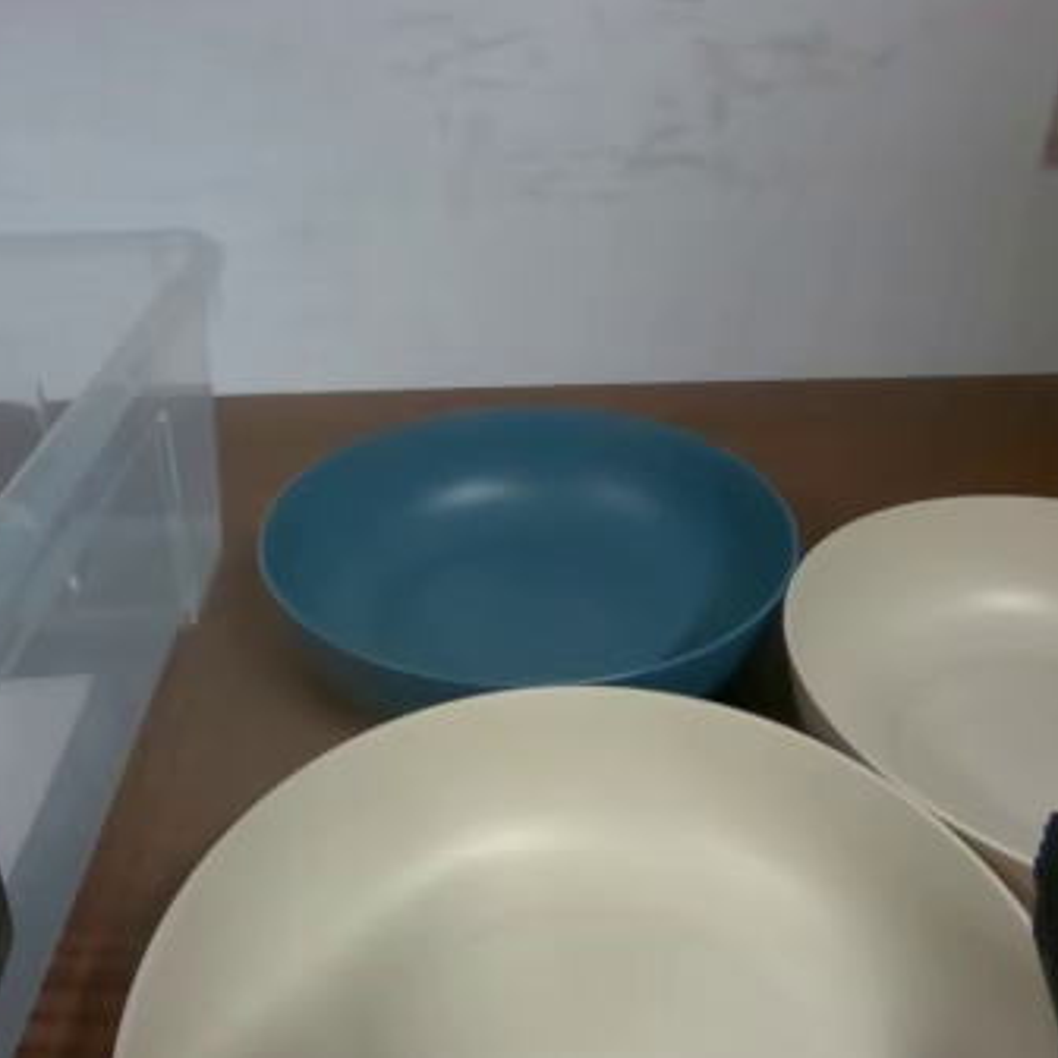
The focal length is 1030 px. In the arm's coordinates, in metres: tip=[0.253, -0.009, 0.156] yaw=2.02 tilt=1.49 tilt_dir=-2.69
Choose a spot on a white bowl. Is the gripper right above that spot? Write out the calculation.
White bowl: at (584, 883)
Going straight down, the gripper lands: below the picture
Offset right in the picture ≈ 0.022 m
Offset up in the picture ≈ 0.134 m
Picture right, in the arm's axes = (cos(yaw), sin(yaw)) = (cos(2.02), sin(2.02)) = (-0.434, 0.901)
Picture up, in the arm's axes = (-sin(yaw), cos(yaw)) = (-0.901, -0.434)
Move = offset right × picture right + offset up × picture up = 0.022 × (-0.434, 0.901) + 0.134 × (-0.901, -0.434) = (-0.130, -0.038) m
Target = tip + move = (0.253, -0.009) + (-0.130, -0.038) = (0.123, -0.047) m
Length of the move = √((-0.130)² + (-0.038)²) = 0.135 m
Lined up (within 0.02 m)? 0.135 ≥ 0.02, so no
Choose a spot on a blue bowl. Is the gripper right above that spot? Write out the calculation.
Blue bowl: at (521, 546)
Going straight down, the gripper lands: below the picture
Offset right in the picture ≈ 0.007 m
Offset up in the picture ≈ 0.325 m
Picture right, in the arm's axes = (cos(yaw), sin(yaw)) = (cos(2.02), sin(2.02)) = (-0.434, 0.901)
Picture up, in the arm's axes = (-sin(yaw), cos(yaw)) = (-0.901, -0.434)
Move = offset right × picture right + offset up × picture up = 0.007 × (-0.434, 0.901) + 0.325 × (-0.901, -0.434) = (-0.296, -0.135) m
Target = tip + move = (0.253, -0.009) + (-0.296, -0.135) = (-0.043, -0.144) m
Length of the move = √((-0.296)² + (-0.135)²) = 0.325 m
Lined up (within 0.02 m)? 0.325 ≥ 0.02, so no
